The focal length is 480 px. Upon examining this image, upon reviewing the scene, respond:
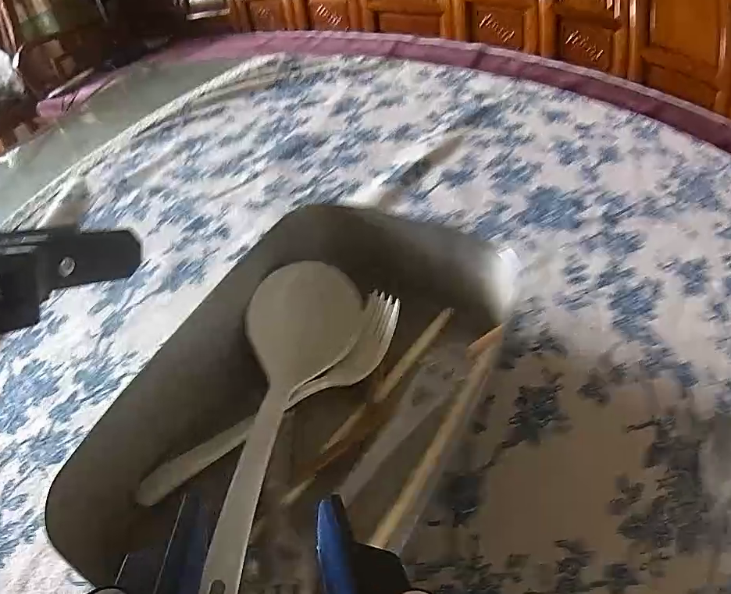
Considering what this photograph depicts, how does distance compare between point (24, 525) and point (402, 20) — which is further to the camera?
point (402, 20)

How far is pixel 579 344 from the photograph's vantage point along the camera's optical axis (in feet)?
0.800

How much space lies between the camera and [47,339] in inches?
10.63

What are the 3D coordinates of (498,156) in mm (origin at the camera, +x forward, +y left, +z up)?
(392, -117, 122)

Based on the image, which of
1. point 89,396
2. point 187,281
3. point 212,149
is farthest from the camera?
point 212,149

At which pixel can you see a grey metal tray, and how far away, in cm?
(148, 428), 18.2 cm

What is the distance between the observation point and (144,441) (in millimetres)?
181

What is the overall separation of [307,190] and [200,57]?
3.654 feet

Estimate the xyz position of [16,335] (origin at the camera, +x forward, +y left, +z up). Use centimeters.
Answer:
(27.8, 24.7, -1.7)

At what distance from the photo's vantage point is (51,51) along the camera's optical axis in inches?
48.94

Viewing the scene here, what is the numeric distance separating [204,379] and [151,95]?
593mm

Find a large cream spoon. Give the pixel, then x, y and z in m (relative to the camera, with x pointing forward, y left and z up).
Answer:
[289,350], at (0.223, 0.036, -0.025)

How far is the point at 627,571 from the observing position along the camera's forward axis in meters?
0.157

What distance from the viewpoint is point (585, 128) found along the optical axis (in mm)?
443

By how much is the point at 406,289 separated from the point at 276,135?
263 mm

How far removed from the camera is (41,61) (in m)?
1.220

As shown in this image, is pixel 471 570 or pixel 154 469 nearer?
pixel 471 570

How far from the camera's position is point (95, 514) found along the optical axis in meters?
0.156

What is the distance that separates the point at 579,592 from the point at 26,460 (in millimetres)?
282
